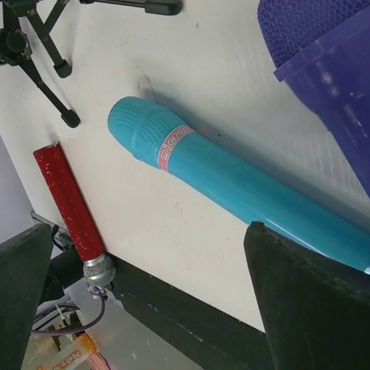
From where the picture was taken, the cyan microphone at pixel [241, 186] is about 20.7 cm away.
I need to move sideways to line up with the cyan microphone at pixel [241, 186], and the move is 5.7 cm right.
